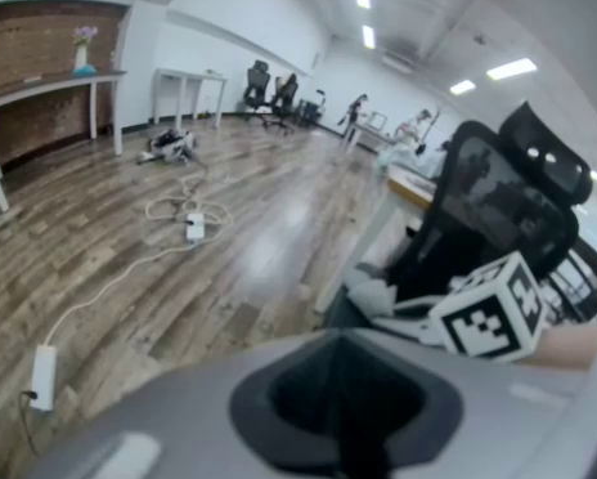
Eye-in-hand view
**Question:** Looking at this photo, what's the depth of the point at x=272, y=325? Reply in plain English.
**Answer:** Looks like 0.9 m.

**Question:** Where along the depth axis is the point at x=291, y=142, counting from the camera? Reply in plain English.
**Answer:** Approximately 3.2 m.

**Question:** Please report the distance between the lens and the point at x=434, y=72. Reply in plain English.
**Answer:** Roughly 3.5 m.

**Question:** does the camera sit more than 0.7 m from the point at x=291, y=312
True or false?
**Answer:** true

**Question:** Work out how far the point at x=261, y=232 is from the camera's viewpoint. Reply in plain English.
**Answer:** Depth: 1.3 m.

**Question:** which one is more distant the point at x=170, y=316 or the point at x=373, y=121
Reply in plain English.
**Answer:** Farther: the point at x=373, y=121

